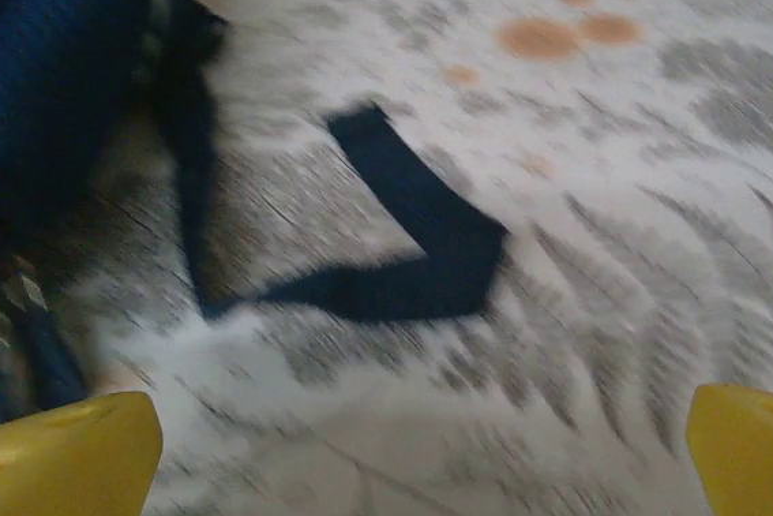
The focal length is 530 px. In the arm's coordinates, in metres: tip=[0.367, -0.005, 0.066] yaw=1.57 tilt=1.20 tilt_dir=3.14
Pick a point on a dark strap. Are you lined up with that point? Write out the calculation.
Dark strap: pixel (428, 254)
Going straight down, the gripper lands at: (423, 499)
Offset right in the image: about 0.003 m
Offset up in the image: about 0.075 m
Image right, in the arm's axes = (cos(yaw), sin(yaw)) = (cos(1.57), sin(1.57)) = (0.001, 1.000)
Image up, in the arm's axes = (-sin(yaw), cos(yaw)) = (-1.000, 0.001)
Move = offset right * image right + offset up * image up = 0.003 * (0.001, 1.000) + 0.075 * (-1.000, 0.001) = (-0.075, 0.003) m
New position = tip + move = (0.367, -0.005) + (-0.075, 0.003) = (0.292, -0.002) m
Length of the move = sqrt((-0.075)^2 + 0.003^2) = 0.075 m
Lined up (within 0.02 m)? 0.075 >= 0.02, so no
